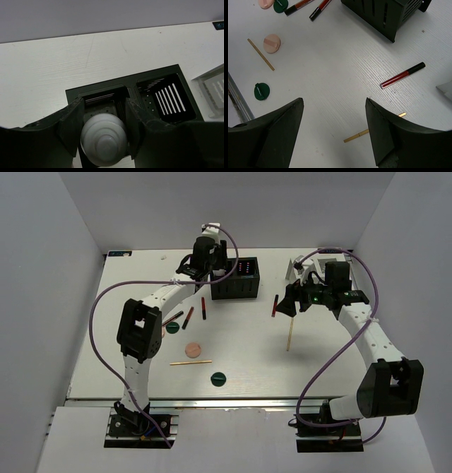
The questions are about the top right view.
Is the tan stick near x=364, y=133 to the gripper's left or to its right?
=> right
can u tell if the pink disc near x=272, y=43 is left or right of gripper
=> left
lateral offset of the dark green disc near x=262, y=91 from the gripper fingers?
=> left: 22.2 cm
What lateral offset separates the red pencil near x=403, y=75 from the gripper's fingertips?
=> right: 14.7 cm
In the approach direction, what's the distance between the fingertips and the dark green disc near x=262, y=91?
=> 15.5 cm
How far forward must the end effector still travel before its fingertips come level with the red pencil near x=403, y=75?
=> 13.2 cm
